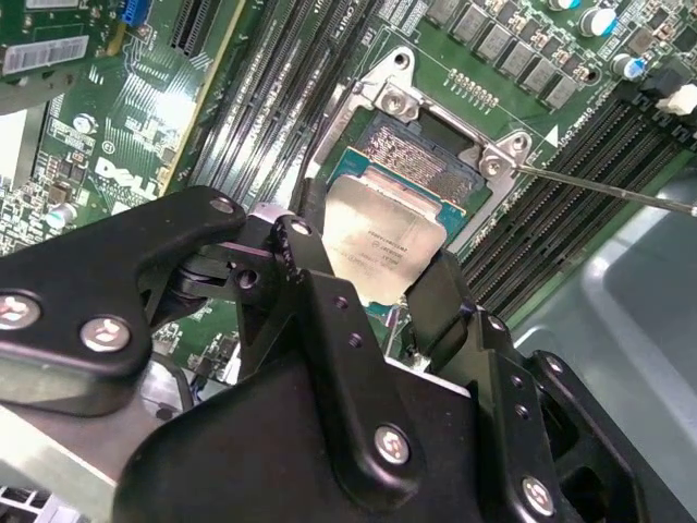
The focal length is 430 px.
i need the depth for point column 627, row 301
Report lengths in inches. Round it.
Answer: 7 in
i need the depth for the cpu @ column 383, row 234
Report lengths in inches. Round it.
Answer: 6 in
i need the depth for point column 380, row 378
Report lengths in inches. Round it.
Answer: 3 in
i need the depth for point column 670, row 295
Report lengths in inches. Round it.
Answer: 6 in
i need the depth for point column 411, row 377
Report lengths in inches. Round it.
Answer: 4 in
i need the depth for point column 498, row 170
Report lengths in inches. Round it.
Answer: 7 in
